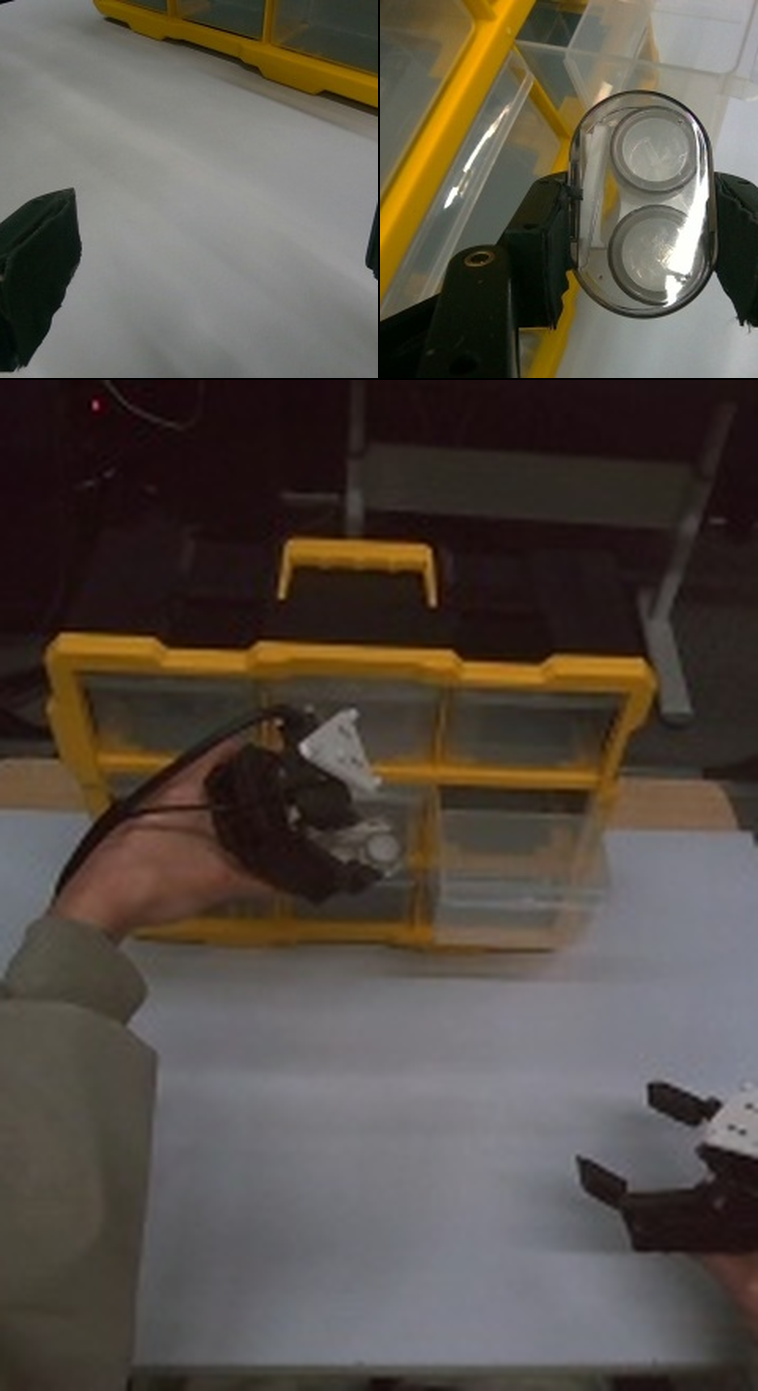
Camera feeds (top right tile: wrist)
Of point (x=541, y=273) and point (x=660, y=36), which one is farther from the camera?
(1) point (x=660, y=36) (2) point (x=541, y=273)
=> (1)
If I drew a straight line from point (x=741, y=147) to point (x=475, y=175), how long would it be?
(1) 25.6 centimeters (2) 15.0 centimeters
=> (1)
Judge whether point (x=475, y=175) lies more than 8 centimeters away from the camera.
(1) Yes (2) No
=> (1)
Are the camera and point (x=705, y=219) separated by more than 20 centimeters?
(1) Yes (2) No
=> (2)
